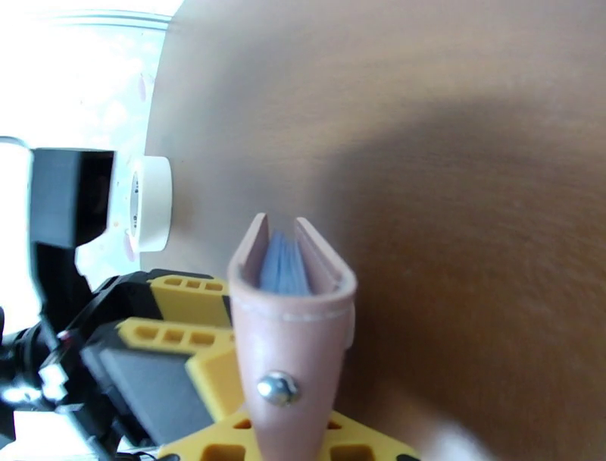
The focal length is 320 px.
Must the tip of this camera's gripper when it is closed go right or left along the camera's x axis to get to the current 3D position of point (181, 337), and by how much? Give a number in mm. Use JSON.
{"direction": "left", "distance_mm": 48}

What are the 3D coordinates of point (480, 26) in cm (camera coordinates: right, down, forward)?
(6.0, -7.3, 6.9)

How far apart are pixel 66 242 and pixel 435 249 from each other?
138mm

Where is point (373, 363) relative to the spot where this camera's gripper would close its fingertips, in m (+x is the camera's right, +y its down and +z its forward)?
(0.027, -0.005, 0.027)

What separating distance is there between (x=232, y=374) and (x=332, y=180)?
0.087 metres

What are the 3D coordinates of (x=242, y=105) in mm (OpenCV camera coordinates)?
(-37, -97, 194)

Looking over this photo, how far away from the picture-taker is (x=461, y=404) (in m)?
0.086

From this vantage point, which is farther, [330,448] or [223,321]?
[223,321]

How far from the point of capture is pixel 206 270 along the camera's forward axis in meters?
0.252

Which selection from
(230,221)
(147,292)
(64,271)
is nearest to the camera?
(64,271)

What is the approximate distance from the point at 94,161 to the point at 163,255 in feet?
0.878

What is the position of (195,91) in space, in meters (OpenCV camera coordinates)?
(-0.100, -0.156, 0.271)

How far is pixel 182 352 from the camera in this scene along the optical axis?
105 millimetres

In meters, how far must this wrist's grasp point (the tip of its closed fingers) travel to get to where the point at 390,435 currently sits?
0.048

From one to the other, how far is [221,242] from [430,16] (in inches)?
7.57

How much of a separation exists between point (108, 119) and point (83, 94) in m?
0.080

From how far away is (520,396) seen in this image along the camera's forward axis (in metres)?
0.069

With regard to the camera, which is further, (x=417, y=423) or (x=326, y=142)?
(x=326, y=142)

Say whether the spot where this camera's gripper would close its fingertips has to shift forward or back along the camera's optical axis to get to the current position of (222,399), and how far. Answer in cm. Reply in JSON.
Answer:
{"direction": "forward", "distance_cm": 1.8}

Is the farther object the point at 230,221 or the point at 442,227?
the point at 230,221

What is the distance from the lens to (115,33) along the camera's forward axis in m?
0.421

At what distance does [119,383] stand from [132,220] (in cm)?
32.0

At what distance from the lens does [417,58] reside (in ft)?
0.299

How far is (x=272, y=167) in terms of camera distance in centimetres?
16.7

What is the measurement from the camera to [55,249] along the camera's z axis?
0.116 metres

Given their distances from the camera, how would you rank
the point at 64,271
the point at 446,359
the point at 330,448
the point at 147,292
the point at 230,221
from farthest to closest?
the point at 230,221 > the point at 147,292 > the point at 64,271 > the point at 446,359 > the point at 330,448

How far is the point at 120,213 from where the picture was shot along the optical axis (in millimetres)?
539
